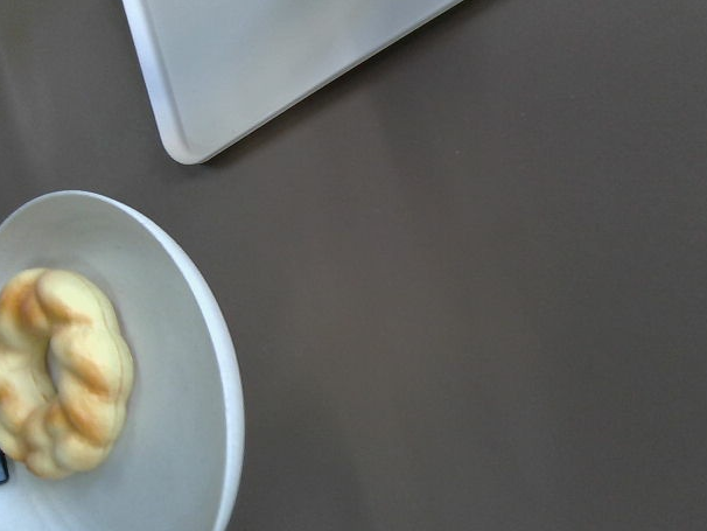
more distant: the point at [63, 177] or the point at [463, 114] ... point at [63, 177]
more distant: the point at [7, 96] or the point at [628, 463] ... point at [7, 96]
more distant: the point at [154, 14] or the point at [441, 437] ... point at [154, 14]
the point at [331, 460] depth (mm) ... 379
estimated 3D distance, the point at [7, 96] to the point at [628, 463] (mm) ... 672
